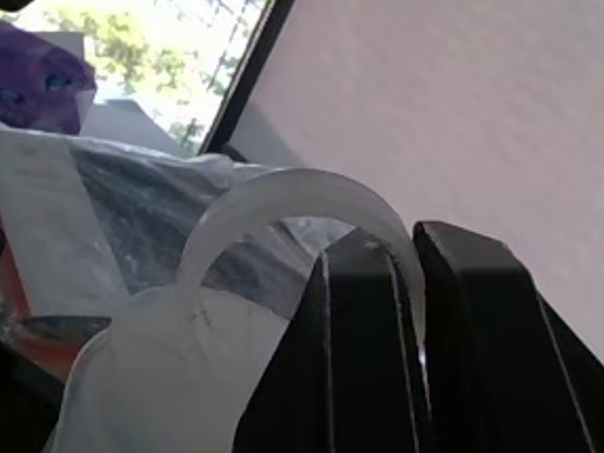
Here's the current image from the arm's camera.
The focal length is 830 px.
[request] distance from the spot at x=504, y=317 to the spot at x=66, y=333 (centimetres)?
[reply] 33.7 centimetres
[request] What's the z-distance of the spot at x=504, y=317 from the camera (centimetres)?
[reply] 7.4 centimetres
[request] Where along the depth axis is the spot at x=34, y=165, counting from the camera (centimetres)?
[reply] 45.4 centimetres
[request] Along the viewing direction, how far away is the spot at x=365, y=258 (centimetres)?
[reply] 8.7 centimetres
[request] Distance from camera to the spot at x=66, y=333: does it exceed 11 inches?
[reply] Yes
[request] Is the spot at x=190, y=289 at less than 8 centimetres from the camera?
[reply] No
